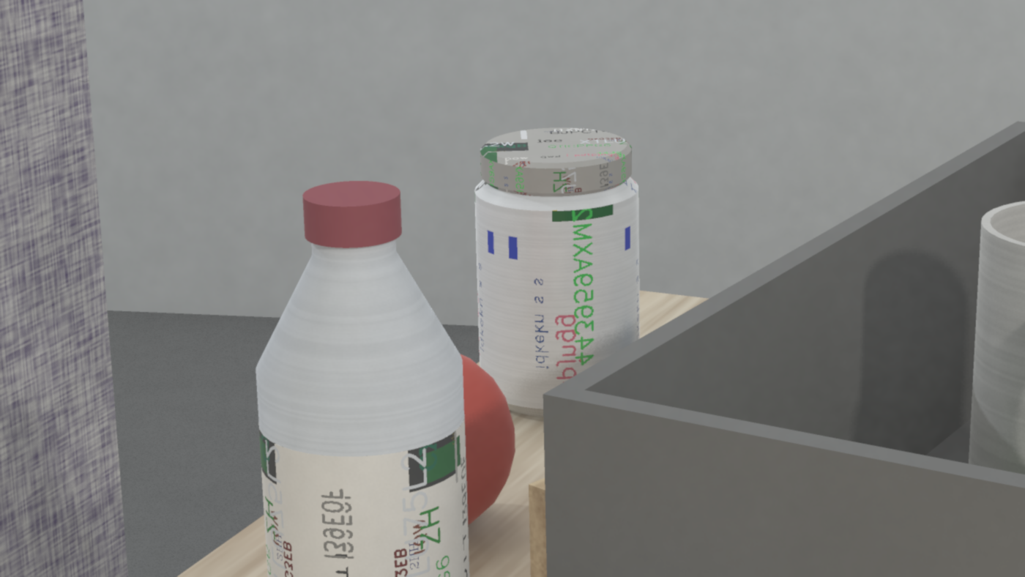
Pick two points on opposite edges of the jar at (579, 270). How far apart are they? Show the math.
Real size ≈ 7.1 cm
Edge pixels: (477, 274), (638, 269)
Size in the image = √((638 - 477)² + (274 - 269)²) = 161 px
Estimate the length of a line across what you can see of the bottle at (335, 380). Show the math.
Real size ≈ 6.3 cm
Edge pixels: (257, 383), (462, 377)
Size in the image = √((462 - 257)² + (383 - 377)²) = 205 px
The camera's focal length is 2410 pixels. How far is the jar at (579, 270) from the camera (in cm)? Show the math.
Distance from the camera = focal length × real size / size in the image = 2410 × 7.1 / 161 = 106.3 cm
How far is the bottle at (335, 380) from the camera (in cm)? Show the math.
Distance from the camera = focal length × real size / size in the image = 2410 × 6.3 / 205 = 74.1 cm
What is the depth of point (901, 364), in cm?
97.0
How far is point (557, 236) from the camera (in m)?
1.04
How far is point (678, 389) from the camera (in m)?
0.81
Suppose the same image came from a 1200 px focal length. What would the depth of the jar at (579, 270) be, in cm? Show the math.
Distance from the camera = focal length × real size / size in the image = 1200 × 7.1 / 161 = 52.9 cm
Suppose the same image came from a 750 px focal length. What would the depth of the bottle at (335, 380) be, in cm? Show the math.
Distance from the camera = focal length × real size / size in the image = 750 × 6.3 / 205 = 23.0 cm
